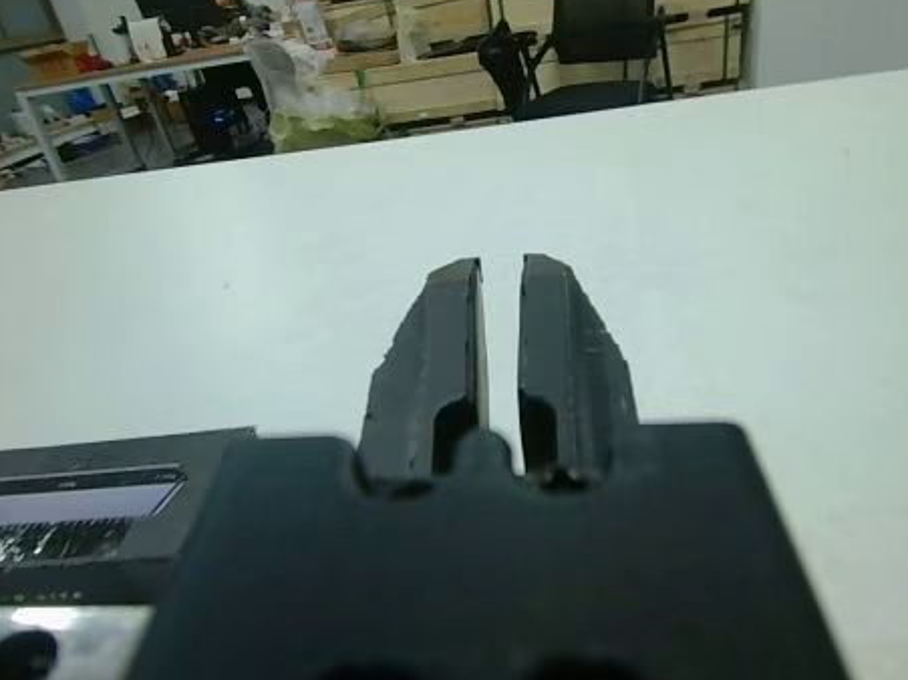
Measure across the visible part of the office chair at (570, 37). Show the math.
Actual size ≈ 67.4 cm
Endpoints: (479, 49), (662, 25)
Size in pixels = √((662 − 479)² + (49 − 25)²) = 185 px
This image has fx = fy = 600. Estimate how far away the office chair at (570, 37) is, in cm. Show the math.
Depth = focal length × actual size / size in pixels = 600 × 67.4 / 185 = 218.6 cm
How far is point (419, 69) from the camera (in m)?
2.557
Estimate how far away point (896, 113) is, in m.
0.497
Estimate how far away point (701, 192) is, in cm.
41.8
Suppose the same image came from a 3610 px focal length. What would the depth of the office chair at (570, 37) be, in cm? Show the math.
Depth = focal length × actual size / size in pixels = 3610 × 67.4 / 185 = 1315.2 cm
